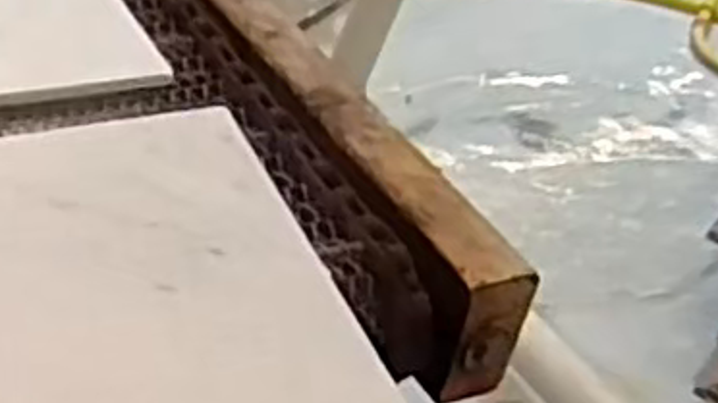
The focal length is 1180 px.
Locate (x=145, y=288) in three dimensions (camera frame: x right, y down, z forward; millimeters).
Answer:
(-115, 46, 623)

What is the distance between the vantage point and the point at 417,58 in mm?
2569

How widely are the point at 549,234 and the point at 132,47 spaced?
46.95 inches

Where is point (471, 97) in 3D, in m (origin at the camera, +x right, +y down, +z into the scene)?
(0.211, -0.196, 2.326)

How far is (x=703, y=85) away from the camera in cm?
245.7

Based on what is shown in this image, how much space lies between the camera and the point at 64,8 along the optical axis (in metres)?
0.829

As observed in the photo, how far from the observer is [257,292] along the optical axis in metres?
0.638

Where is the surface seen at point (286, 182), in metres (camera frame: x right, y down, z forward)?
(-0.046, -0.012, 0.747)

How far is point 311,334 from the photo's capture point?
0.624 metres

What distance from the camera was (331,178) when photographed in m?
0.752

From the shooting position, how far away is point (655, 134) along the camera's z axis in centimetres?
233.6

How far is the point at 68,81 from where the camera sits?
2.526 feet

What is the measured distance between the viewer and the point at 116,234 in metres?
0.650
